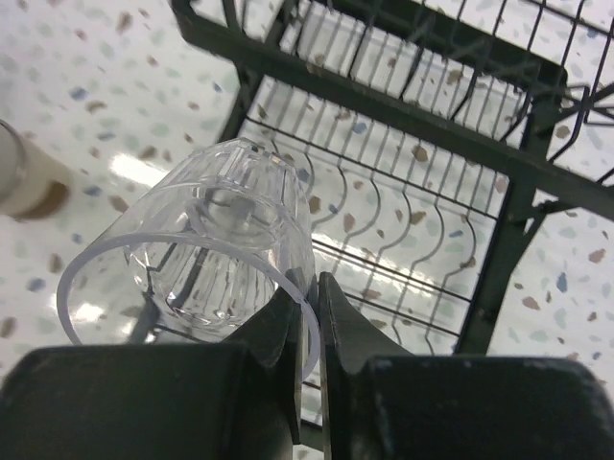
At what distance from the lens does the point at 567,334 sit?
1.317ft

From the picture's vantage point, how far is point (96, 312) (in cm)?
12.8

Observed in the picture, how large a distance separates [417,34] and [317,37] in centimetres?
10.8

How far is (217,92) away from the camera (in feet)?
1.30

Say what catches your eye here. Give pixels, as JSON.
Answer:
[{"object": "clear tumbler", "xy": [206, 249]}]

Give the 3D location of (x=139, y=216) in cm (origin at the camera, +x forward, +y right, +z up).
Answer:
(12.0, -5.6, 0.6)

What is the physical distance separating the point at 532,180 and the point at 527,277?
289mm

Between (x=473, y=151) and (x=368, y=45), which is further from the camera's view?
(x=368, y=45)

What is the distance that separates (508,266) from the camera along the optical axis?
0.33m

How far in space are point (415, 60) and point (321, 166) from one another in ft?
0.52

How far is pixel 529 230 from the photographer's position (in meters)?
0.32

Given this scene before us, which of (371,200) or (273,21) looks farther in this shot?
(371,200)

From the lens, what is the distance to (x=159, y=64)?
1.295ft

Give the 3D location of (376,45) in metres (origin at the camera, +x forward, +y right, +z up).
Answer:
(0.418, 0.069, 0.213)

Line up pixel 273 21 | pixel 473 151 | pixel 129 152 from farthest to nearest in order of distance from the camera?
pixel 129 152 > pixel 273 21 > pixel 473 151

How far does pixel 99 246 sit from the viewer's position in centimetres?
10.6

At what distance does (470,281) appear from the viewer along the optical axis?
1.304 feet

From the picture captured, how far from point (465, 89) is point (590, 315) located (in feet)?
0.93
